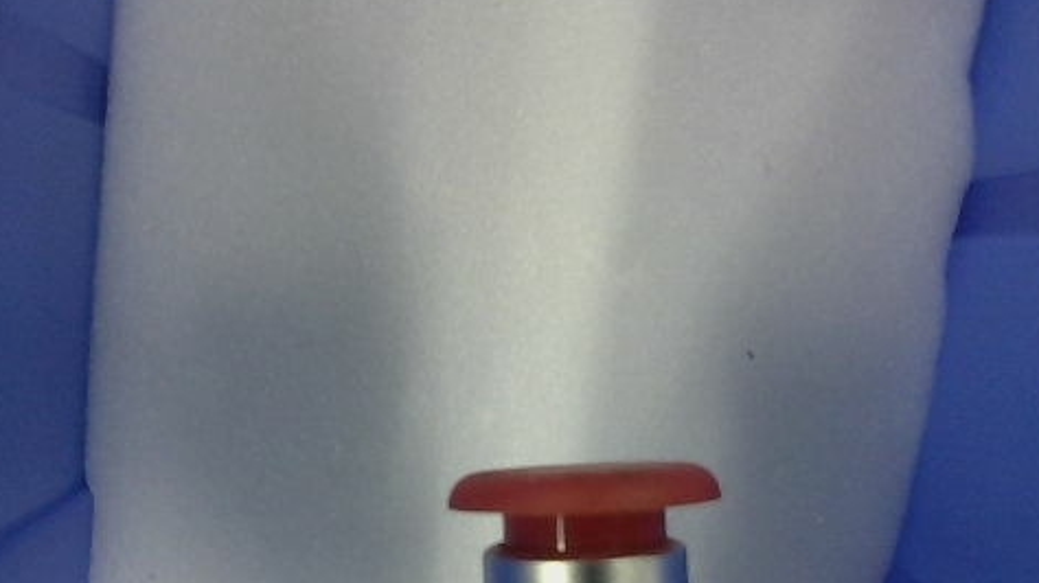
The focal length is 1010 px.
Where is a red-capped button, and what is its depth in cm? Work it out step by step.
Location: (566, 511)
Edges: (585, 465), (585, 557)
Apparent size = 557 - 465 = 92 px
Real size ~ 1.3 cm
Depth = focal length * real size / apparent size = 1010 * 1.3 / 92 = 14.3 cm
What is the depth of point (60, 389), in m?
0.197
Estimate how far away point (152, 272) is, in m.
0.210
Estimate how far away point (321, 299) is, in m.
0.213
